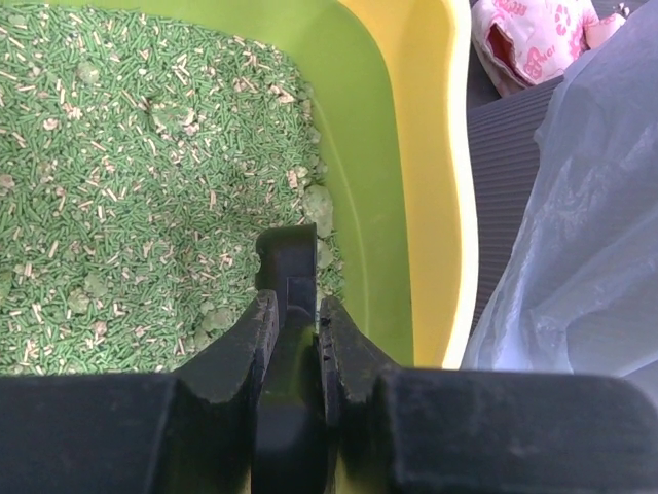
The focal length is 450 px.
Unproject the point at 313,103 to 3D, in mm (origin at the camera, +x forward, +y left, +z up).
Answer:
(298, 11, 96)

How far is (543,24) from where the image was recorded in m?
0.42

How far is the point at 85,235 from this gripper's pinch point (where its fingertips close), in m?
0.14

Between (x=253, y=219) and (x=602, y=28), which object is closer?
(x=253, y=219)

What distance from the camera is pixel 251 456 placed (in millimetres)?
74

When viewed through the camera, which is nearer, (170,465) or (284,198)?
(170,465)

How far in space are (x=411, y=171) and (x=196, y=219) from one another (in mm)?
125

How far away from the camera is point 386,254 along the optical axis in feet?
0.93

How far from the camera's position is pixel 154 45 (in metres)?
0.24

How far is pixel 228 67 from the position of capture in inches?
10.36

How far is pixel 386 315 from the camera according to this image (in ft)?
0.95

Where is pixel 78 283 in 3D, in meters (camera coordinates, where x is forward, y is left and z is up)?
(0.222, 0.130, -0.019)

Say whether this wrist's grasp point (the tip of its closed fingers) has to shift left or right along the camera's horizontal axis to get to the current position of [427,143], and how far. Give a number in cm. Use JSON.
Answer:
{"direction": "right", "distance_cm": 5.9}

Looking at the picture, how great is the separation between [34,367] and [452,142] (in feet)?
0.76

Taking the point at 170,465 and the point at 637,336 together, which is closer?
the point at 170,465

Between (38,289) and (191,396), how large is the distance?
0.710ft

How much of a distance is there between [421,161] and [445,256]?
5.1 cm

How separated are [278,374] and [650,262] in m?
0.21

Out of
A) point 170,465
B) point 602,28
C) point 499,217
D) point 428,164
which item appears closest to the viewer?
point 170,465

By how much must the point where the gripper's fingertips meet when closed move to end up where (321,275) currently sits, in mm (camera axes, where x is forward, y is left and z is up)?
(156, -6, -1)

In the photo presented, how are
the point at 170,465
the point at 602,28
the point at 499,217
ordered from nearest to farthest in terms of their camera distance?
the point at 170,465 → the point at 499,217 → the point at 602,28

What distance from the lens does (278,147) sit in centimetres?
28.2

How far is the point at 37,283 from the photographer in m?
0.21

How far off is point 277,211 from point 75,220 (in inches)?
4.55

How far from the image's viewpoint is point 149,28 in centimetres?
23.4

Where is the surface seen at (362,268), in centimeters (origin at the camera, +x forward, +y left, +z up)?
(30.1, -2.2, -1.4)

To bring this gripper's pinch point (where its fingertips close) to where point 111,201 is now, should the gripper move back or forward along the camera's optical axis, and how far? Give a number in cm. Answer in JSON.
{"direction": "forward", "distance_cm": 7.7}
